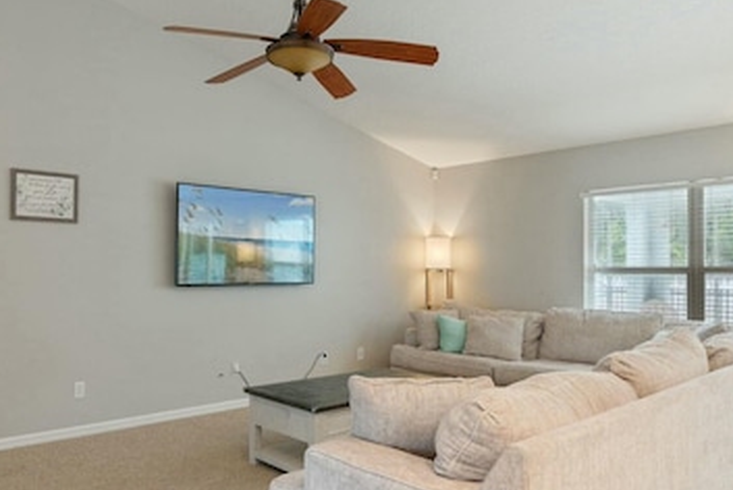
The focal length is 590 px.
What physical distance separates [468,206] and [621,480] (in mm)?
5259

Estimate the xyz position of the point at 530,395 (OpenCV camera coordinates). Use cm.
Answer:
(50, 47, 186)

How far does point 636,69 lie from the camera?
4.47 m

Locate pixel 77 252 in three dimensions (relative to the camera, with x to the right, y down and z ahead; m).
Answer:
(-2.17, 0.06, 4.23)

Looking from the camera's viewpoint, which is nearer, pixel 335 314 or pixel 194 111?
pixel 194 111

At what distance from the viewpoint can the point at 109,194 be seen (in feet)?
14.5

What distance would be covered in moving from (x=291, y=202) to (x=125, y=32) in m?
2.01

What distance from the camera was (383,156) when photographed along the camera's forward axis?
669cm

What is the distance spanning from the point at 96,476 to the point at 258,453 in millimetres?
989

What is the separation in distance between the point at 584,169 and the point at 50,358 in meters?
5.13

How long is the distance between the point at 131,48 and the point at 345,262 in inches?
113

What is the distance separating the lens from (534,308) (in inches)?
251

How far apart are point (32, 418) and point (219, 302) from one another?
1.74m

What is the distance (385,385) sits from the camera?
2142 millimetres

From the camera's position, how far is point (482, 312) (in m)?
6.02

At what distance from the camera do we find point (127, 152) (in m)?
4.55

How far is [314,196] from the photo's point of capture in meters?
5.89

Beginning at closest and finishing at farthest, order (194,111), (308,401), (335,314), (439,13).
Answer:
(308,401) → (439,13) → (194,111) → (335,314)

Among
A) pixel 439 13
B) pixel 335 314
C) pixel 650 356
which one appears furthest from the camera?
pixel 335 314

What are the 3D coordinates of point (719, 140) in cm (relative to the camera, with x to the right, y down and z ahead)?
(293, -86, 538)

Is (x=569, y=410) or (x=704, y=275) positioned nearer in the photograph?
(x=569, y=410)

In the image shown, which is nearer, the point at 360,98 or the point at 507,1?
the point at 507,1

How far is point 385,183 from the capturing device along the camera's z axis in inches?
264
